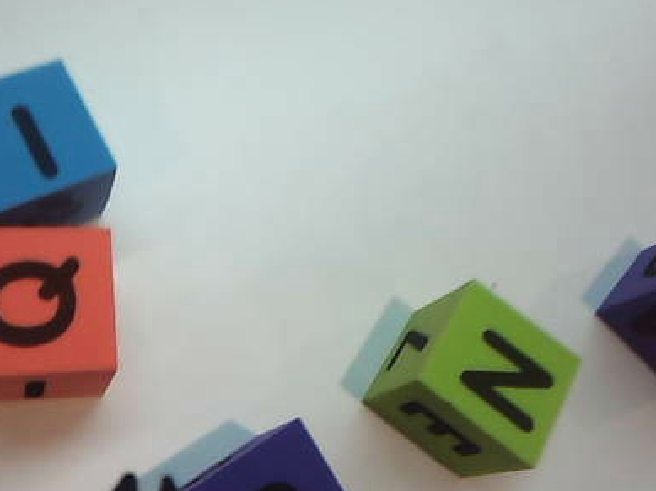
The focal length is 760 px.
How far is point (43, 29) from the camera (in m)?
0.356
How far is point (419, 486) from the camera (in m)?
0.310
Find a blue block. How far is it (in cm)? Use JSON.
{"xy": [24, 147], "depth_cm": 27.4}
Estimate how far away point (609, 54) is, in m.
0.437
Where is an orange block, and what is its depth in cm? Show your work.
Pixel: (34, 328)
Endpoints: (29, 229), (37, 397)
Span in pixels = √((37 - 29)² + (397 - 229)²) = 168 px
Physical span ≈ 6.0 cm
Distance = focal length · physical span / span in pixels = 760 · 6.0 / 168 = 27.1 cm
